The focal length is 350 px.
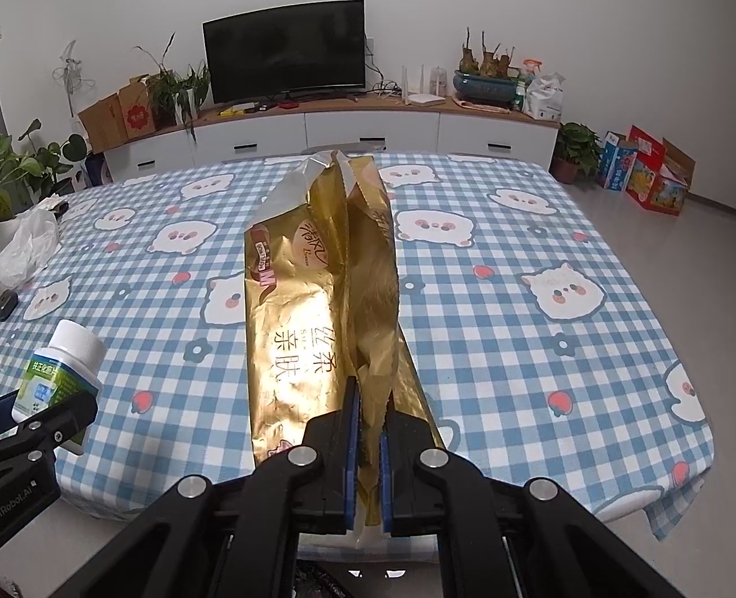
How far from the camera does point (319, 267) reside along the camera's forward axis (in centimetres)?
17.8

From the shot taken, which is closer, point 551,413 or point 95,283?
point 551,413

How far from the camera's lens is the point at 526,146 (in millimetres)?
1390

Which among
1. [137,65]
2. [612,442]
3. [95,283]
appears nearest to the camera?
[612,442]

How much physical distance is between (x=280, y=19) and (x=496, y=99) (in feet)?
3.34

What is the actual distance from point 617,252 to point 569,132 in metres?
0.65

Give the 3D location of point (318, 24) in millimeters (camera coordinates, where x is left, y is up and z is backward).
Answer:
(215, 1169, -1147)

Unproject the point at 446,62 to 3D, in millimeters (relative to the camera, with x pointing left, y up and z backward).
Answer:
(-364, 1100, -1339)

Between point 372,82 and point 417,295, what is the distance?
147.0cm

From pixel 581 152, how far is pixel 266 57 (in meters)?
1.55

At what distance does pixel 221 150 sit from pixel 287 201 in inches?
60.60

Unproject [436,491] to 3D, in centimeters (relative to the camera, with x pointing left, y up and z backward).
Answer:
(-1.5, -4.4, -7.0)

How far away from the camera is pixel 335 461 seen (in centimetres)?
7.8

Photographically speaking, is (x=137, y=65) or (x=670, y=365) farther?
(x=137, y=65)

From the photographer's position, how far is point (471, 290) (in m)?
0.35

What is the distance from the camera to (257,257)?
187 millimetres

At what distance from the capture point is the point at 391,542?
18.5cm

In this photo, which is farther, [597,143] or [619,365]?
[597,143]

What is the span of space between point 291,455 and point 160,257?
0.42 m

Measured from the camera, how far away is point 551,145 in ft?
4.49

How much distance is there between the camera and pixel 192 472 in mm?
214

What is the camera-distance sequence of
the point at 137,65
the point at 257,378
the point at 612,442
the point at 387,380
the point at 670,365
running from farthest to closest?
the point at 137,65
the point at 670,365
the point at 612,442
the point at 257,378
the point at 387,380

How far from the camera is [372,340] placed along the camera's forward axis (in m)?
0.13
